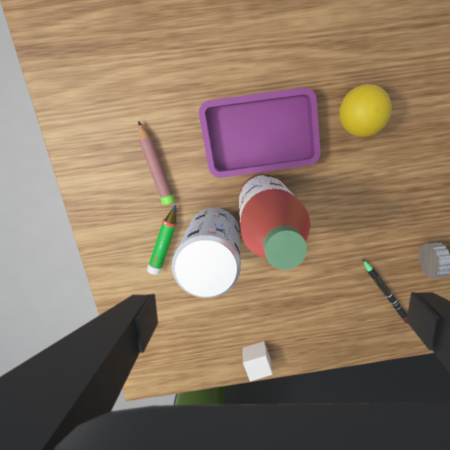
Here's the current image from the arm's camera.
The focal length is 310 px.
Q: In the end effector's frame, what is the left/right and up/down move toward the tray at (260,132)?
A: 0 centimetres left, 6 centimetres up.
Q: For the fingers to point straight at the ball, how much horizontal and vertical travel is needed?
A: 11 centimetres right, 8 centimetres up.
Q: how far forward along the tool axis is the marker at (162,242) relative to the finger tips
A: Roughly 27 centimetres.
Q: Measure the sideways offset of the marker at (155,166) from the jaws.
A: 13 centimetres left.
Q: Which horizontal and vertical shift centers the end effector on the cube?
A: 1 centimetre left, 25 centimetres down.
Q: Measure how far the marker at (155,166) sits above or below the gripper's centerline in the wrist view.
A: 2 centimetres up.
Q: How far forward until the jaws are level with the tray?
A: Roughly 30 centimetres.
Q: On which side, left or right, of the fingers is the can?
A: Left.
